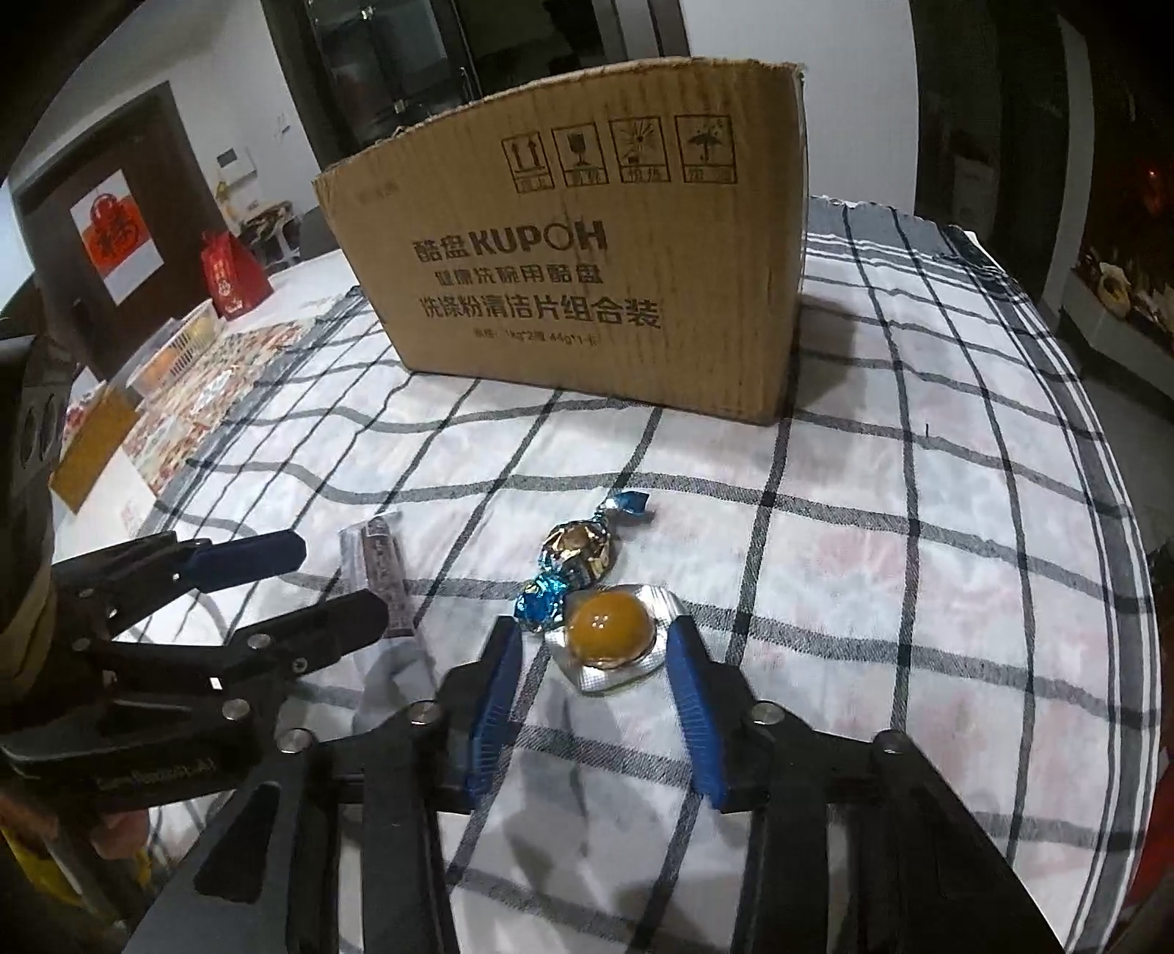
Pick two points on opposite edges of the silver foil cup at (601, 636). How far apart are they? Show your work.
Actual size ≈ 4.6 cm
Opposite edges: (551, 657), (680, 604)
Size in pixels = √((680 - 551)² + (657 - 604)²) = 139 px
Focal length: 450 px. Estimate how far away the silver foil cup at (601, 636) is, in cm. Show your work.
Depth = focal length · actual size / size in pixels = 450 · 4.6 / 139 = 14.9 cm
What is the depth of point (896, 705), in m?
0.110
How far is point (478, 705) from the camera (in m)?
0.081
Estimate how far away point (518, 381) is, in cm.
24.1
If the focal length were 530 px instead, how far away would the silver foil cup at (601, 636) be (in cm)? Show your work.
Depth = focal length · actual size / size in pixels = 530 · 4.6 / 139 = 17.5 cm
